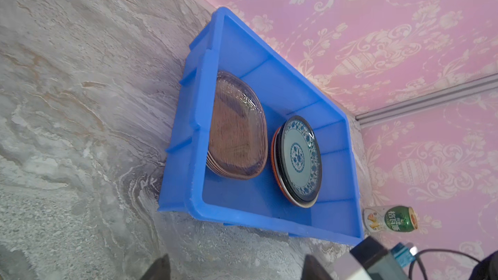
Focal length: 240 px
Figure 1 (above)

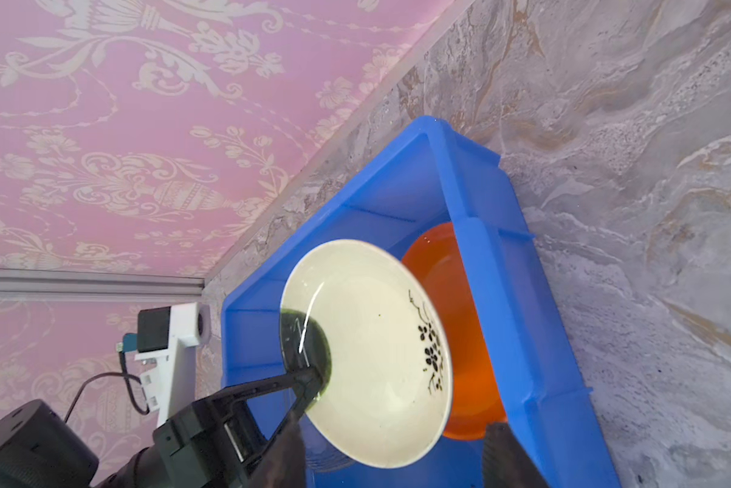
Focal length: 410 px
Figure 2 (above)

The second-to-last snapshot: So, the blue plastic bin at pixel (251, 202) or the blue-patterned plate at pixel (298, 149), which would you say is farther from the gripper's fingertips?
The blue-patterned plate
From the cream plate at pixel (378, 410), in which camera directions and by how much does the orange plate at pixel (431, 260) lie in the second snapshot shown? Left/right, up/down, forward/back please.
Right: 4.4cm, up: 9.9cm, forward: 4.7cm
